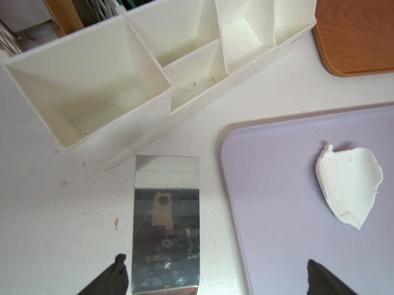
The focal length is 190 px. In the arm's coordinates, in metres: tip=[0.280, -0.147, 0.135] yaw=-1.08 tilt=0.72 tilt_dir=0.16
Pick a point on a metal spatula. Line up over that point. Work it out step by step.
Metal spatula: at (166, 205)
Where the gripper would land: (183, 239)
Error right in the image ≈ -0.019 m
Error up in the image ≈ 0.034 m
Image right, in the arm's axes = (cos(yaw), sin(yaw)) = (cos(-1.08), sin(-1.08)) = (0.471, -0.882)
Image up, in the arm's axes = (-sin(yaw), cos(yaw)) = (0.882, 0.471)
Move = error right × image right + error up × image up = -0.019 × (0.471, -0.882) + 0.034 × (0.882, 0.471) = (0.021, 0.033) m
Goal = tip + move = (0.280, -0.147) + (0.021, 0.033) = (0.301, -0.114) m
Length of the move = √(0.021² + 0.033²) = 0.039 m
Lined up before the move (within 0.02 m)? 0.039 ≥ 0.02, so no
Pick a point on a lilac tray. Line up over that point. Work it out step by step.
Lilac tray: at (279, 205)
Where the gripper would land: (183, 239)
Error right in the image ≈ 0.122 m
Error up in the image ≈ 0.035 m
Image right, in the arm's axes = (cos(yaw), sin(yaw)) = (cos(-1.08), sin(-1.08)) = (0.471, -0.882)
Image up, in the arm's axes = (-sin(yaw), cos(yaw)) = (0.882, 0.471)
Move = error right × image right + error up × image up = 0.122 × (0.471, -0.882) + 0.035 × (0.882, 0.471) = (0.088, -0.091) m
Goal = tip + move = (0.280, -0.147) + (0.088, -0.091) = (0.368, -0.238) m
Length of the move = √(0.088² + (-0.091)²) = 0.127 m
Lined up before the move (within 0.02 m)? 0.127 ≥ 0.02, so no
